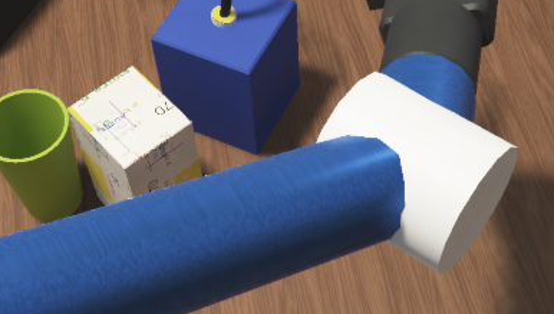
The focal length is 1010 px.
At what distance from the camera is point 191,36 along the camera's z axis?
0.848 metres

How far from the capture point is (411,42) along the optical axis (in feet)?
2.002

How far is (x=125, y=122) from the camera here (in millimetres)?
785

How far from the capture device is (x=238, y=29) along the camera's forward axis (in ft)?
2.790

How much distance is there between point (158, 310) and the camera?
467 millimetres

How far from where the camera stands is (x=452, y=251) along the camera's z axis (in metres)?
0.548

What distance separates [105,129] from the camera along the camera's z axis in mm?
781

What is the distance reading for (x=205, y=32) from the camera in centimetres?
85.0
